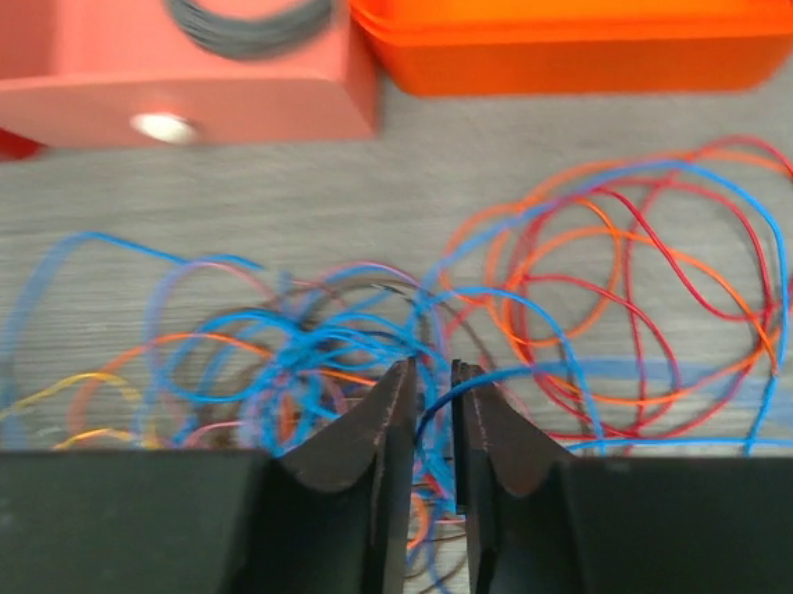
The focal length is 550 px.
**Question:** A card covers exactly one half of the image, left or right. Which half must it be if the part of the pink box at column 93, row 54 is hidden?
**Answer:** left

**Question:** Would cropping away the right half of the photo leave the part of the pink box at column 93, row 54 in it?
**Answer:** yes

